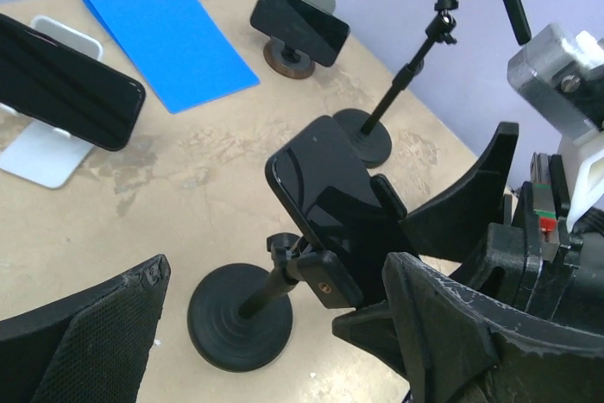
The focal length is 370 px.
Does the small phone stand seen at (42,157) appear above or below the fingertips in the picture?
above
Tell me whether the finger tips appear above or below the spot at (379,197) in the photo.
below
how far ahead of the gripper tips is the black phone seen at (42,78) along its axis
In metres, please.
about 0.231m
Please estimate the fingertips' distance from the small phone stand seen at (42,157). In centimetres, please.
about 37.2cm
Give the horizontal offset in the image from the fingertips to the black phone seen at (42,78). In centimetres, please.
left: 23.4cm
